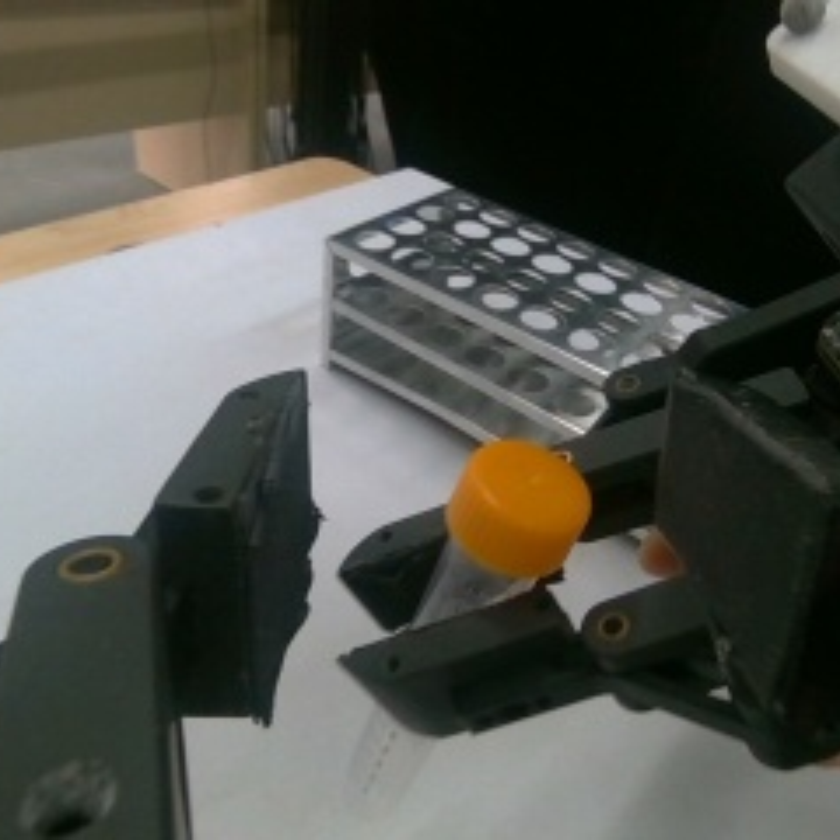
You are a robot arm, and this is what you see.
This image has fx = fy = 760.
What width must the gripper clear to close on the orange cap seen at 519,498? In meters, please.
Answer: ~0.019 m.
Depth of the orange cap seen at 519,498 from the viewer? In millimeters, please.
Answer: ~117 mm.
